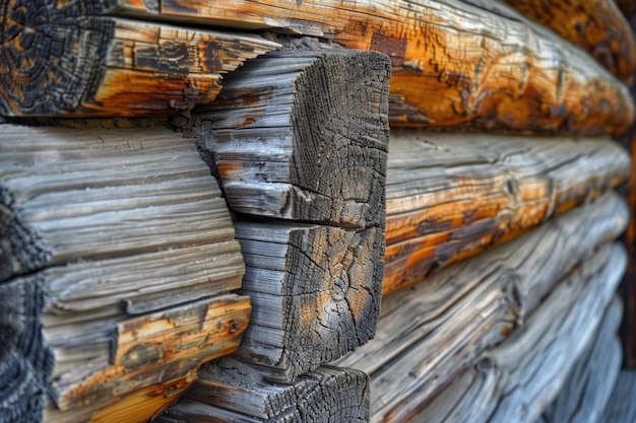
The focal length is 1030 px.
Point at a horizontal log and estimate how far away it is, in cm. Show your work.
Location: (483, 192)
Endpoints: (387, 220), (625, 151)
Apparent span = √((625 − 387)² + (220 − 151)²) = 248 px
Physical span ≈ 42.4 cm
Distance = focal length × physical span ÷ apparent span = 1030 × 42.4 ÷ 248 = 176.1 cm
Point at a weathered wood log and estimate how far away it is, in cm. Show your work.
Location: (315, 183)
Endpoints: (300, 52), (309, 368)
Apparent span = √((309 − 300)² + (368 − 52)²) = 316 px
Physical span ≈ 38.6 cm
Distance = focal length × physical span ÷ apparent span = 1030 × 38.6 ÷ 316 = 125.8 cm
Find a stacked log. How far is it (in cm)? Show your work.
Location: (475, 308)
Endpoints: (372, 385), (622, 203)
Apparent span = √((622 − 372)² + (385 − 203)²) = 309 px
Physical span ≈ 54.4 cm
Distance = focal length × physical span ÷ apparent span = 1030 × 54.4 ÷ 309 = 181.3 cm
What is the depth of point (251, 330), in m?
1.251
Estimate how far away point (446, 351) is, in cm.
171.0
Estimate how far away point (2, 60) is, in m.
1.193
